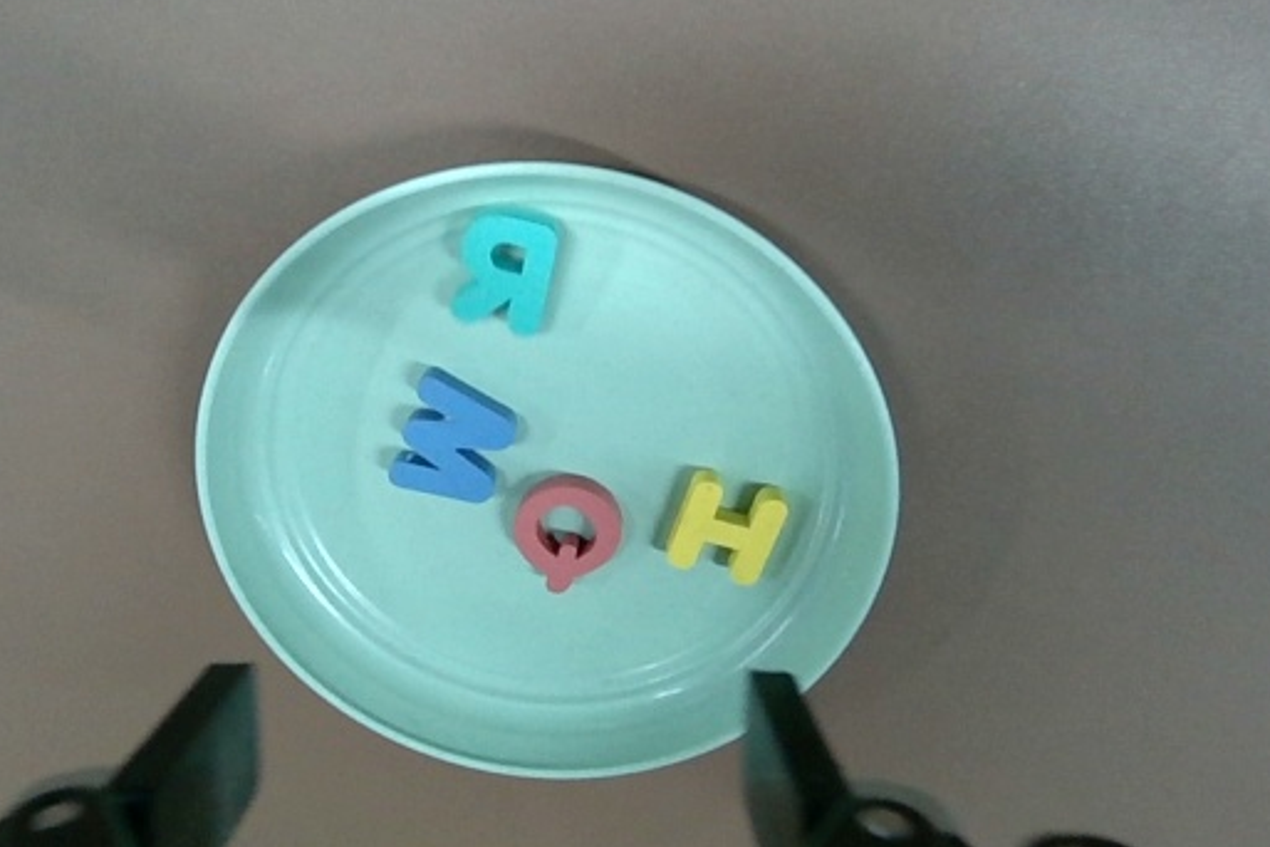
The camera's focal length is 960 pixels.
How far away from the viewer does the blue letter located at (x=469, y=424) sit? Report lengths in inches. No need to be exact.
11 inches
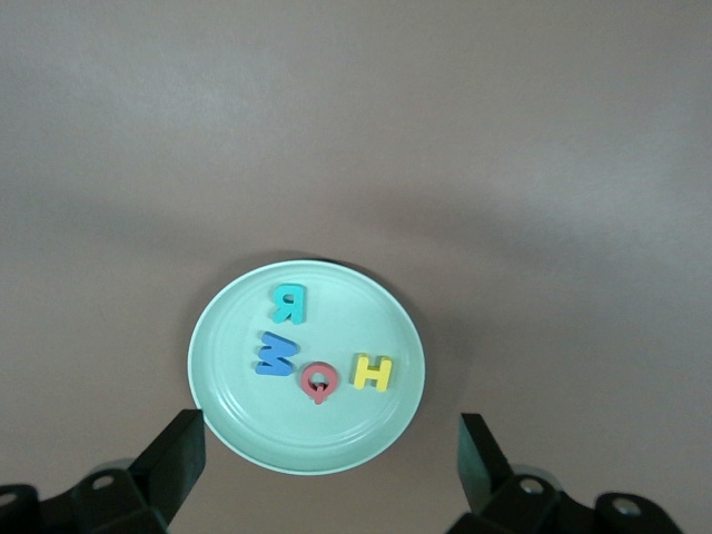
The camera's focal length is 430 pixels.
How far away from the viewer does the mint green plate located at (x=263, y=416) sit? Report lengths in inches. No need to be exact.
16 inches
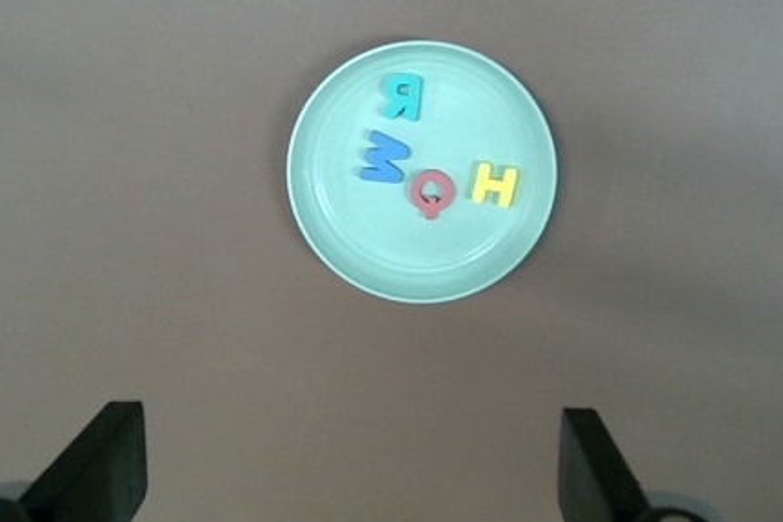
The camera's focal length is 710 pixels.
How far away from the viewer does the mint green plate located at (x=369, y=228) sit? Report lengths in inches. No need to be exact.
22 inches
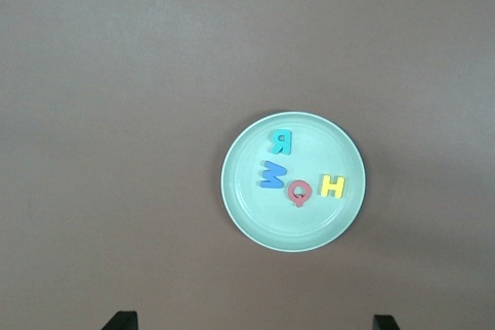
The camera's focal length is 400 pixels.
How far away from the viewer does the mint green plate located at (x=264, y=211) sit? Report lengths in inches. No need to be exact.
23 inches
